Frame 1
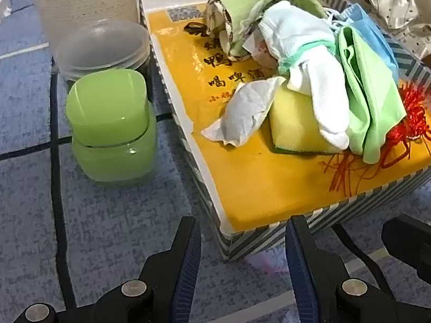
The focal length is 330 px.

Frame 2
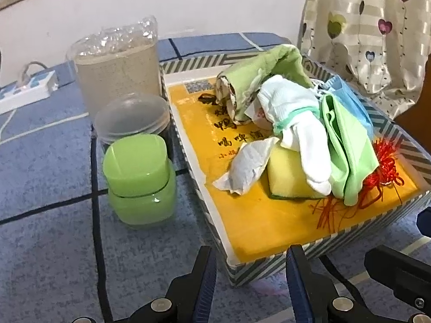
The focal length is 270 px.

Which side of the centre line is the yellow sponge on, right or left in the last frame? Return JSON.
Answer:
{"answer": "right"}
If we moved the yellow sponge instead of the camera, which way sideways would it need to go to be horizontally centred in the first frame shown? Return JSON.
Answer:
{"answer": "left"}
